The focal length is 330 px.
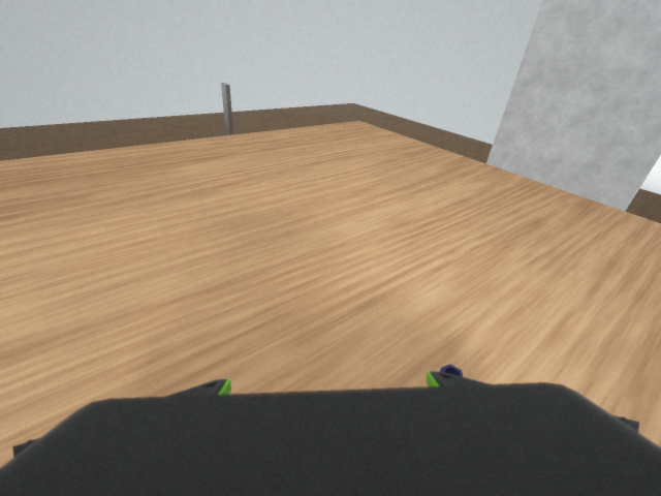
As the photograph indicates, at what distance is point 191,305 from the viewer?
0.19m

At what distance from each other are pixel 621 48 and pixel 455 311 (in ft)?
4.09

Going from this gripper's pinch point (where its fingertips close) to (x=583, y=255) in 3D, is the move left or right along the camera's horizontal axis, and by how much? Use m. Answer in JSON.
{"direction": "right", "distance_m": 0.205}

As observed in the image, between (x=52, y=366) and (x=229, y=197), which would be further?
(x=229, y=197)

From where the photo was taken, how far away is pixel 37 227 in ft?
0.79

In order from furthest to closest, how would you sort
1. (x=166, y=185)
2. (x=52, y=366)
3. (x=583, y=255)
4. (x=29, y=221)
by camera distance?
1. (x=166, y=185)
2. (x=583, y=255)
3. (x=29, y=221)
4. (x=52, y=366)

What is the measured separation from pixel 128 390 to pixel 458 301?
183mm

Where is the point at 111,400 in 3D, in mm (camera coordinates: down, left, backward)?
(31, 44, -67)

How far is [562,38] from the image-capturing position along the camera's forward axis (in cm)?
106.0

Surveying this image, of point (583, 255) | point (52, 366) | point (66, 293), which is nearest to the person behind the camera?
point (52, 366)

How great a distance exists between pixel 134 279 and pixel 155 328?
0.154 ft

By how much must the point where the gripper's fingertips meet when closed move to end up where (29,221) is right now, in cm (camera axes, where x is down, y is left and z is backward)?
(-7.1, 22.4, -11.9)

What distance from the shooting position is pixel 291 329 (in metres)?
0.18

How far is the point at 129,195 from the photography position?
293 mm

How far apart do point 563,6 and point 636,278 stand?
1214mm

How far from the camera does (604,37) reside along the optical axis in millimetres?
983

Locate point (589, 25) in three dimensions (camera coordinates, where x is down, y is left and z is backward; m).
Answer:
(-0.673, -0.782, -1.002)

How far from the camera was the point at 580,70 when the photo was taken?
1.05 metres

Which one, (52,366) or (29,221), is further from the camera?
(29,221)

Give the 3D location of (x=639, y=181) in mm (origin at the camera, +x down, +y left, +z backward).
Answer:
(-204, -949, -1017)

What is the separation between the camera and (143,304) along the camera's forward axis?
0.19 m

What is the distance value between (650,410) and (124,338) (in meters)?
0.26

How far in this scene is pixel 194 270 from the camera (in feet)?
0.70

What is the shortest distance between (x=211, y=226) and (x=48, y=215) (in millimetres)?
125

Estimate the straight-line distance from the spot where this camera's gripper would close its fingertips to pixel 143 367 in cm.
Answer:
9.0

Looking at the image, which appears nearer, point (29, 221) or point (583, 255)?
point (29, 221)
